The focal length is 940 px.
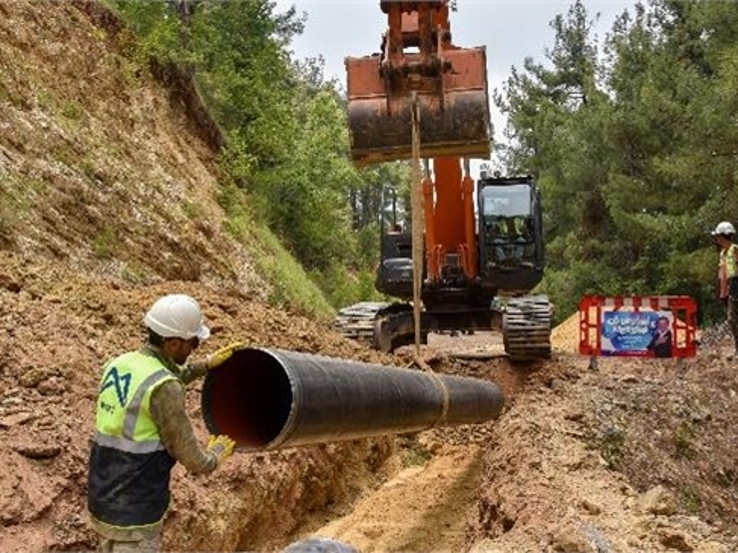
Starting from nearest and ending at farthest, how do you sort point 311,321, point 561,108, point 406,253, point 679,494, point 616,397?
point 679,494 → point 616,397 → point 311,321 → point 406,253 → point 561,108

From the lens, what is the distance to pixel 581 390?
10.6m

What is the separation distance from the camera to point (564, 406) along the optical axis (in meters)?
9.53

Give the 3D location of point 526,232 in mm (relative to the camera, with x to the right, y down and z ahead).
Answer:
(2107, -588, 12527)

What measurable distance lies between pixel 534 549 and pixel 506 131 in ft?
139

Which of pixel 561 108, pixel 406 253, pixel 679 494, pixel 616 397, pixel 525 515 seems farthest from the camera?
pixel 561 108

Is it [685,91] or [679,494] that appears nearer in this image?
[679,494]

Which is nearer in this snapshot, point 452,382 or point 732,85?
point 452,382

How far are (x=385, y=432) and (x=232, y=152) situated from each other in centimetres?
1522

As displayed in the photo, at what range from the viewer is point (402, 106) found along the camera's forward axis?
28.9ft

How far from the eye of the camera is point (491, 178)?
1271 cm

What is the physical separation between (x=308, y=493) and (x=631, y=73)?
2685cm

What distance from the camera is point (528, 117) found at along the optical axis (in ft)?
140

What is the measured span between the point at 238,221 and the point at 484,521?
11.0 meters

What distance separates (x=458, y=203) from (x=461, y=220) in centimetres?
26

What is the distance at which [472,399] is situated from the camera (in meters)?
7.40

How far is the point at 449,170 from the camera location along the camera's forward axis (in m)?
11.7

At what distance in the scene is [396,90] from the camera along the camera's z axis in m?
8.87

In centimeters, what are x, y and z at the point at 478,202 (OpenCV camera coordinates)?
(145, -99, 1251)

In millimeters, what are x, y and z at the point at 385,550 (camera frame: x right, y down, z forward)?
(121, 1971, 6789)

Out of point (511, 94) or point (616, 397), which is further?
point (511, 94)

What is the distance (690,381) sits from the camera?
11.6 meters

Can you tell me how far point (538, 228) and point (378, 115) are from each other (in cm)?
445
